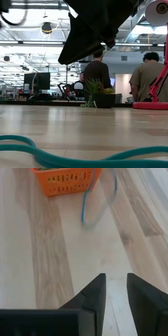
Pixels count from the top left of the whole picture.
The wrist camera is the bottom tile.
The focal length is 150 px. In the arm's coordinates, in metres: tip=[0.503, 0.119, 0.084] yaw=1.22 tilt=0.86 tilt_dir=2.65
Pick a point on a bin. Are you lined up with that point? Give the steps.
Bin: pixel (67, 179)
Going straight down, the gripper lands at: (98, 302)
Gap right in the image ≈ -0.058 m
Gap up in the image ≈ 0.179 m
Image right, in the arm's axes = (cos(yaw), sin(yaw)) = (cos(1.22), sin(1.22)) = (0.344, 0.939)
Image up, in the arm's axes = (-sin(yaw), cos(yaw)) = (-0.939, 0.344)
Move = gap right · image right + gap up · image up = -0.058 · (0.344, 0.939) + 0.179 · (-0.939, 0.344) = (-0.188, 0.007) m
New position = tip + move = (0.503, 0.119) + (-0.188, 0.007) = (0.315, 0.126) m
Length of the move = √((-0.188)² + 0.007²) = 0.188 m
Lined up (within 0.02 m)? 0.188 ≥ 0.02, so no
